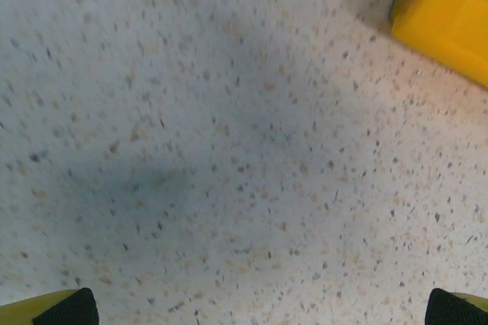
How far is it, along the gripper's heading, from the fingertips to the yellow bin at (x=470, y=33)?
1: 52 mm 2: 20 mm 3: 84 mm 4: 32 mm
3

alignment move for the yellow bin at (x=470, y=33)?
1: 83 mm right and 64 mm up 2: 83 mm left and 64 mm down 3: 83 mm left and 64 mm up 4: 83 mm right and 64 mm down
1

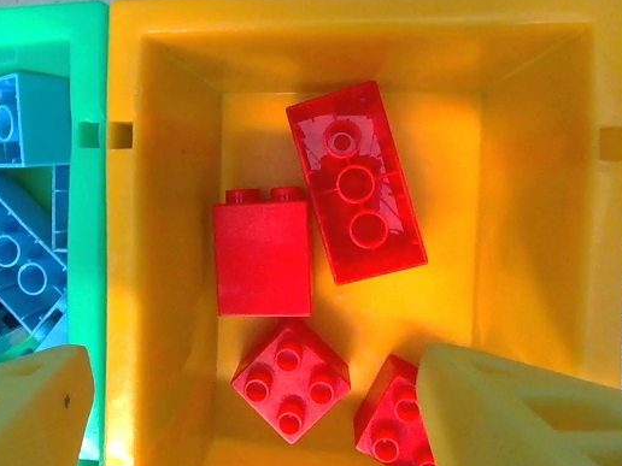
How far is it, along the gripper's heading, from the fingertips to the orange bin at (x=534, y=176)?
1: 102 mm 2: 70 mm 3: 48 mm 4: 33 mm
3

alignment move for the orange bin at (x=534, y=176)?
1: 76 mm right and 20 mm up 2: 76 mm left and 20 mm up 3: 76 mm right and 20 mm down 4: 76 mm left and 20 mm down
1

